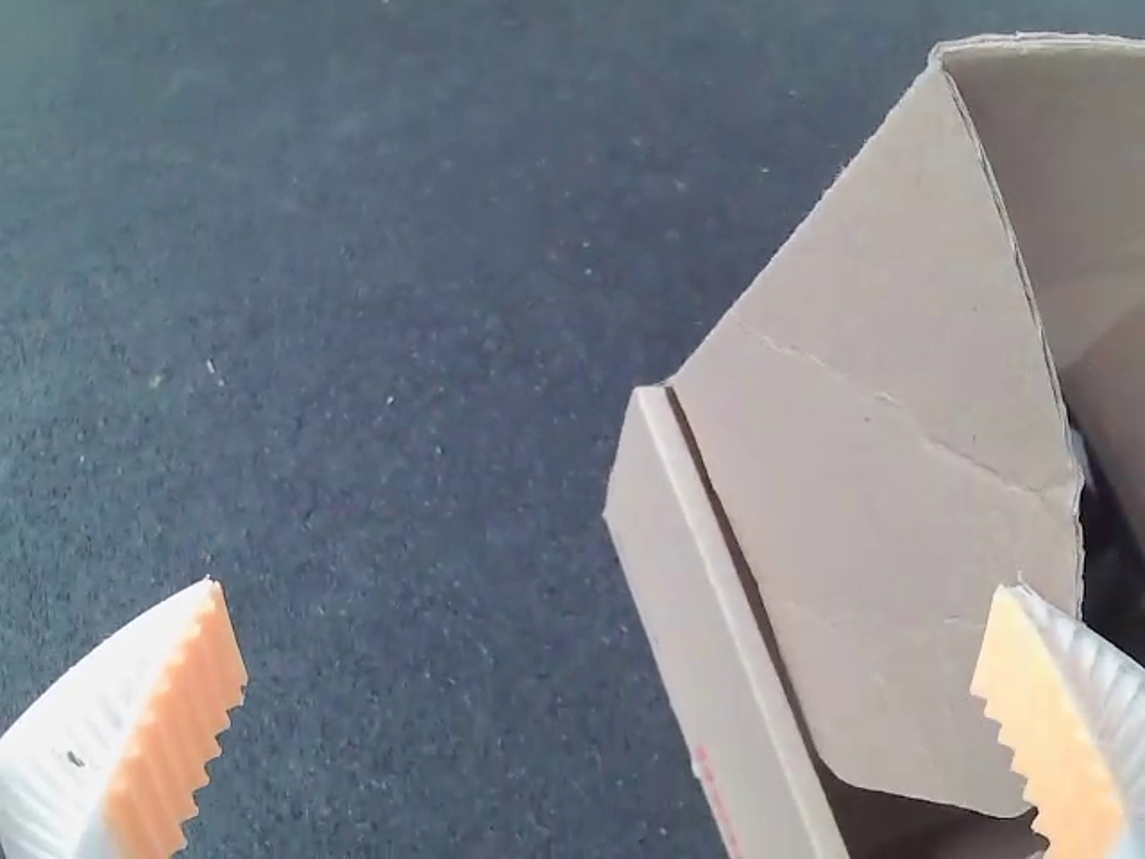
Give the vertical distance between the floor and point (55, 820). Measured up from the floor, point (55, 820) is at 18.0 centimeters.
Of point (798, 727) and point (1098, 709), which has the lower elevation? Of point (798, 727) and point (1098, 709), point (798, 727) is lower.
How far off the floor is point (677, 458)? Point (677, 458) is 8.4 centimeters above the floor.
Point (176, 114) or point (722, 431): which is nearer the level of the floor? The one that's lower is point (176, 114).
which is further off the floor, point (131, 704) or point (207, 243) The one that's higher is point (131, 704).
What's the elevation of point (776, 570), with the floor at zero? Measured up from the floor, point (776, 570) is at 9.4 centimeters.
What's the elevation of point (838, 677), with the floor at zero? Relative to the floor, the height of point (838, 677) is 9.5 centimeters.
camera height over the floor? The camera is 27.0 centimeters above the floor.
